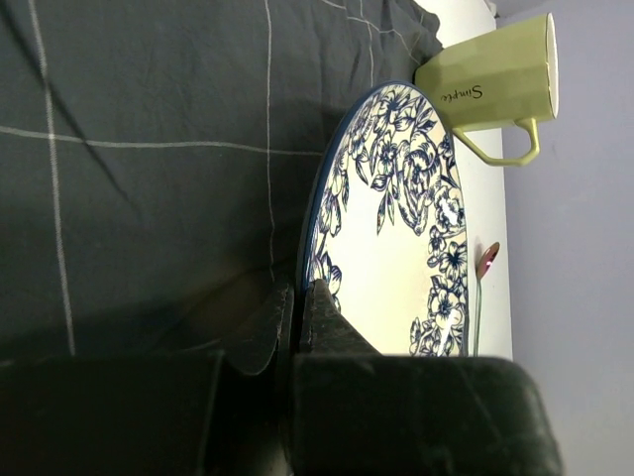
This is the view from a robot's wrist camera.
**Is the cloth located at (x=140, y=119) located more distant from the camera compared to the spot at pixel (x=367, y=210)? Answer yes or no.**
no

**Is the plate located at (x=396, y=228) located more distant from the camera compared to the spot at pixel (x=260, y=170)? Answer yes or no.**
yes

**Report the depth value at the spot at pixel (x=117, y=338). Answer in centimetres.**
approx. 13.4cm

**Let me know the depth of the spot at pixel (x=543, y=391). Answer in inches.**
approx. 27.6in

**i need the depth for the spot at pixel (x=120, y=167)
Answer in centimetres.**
approx. 13.7cm

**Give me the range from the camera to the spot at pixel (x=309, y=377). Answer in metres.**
approx. 0.034m

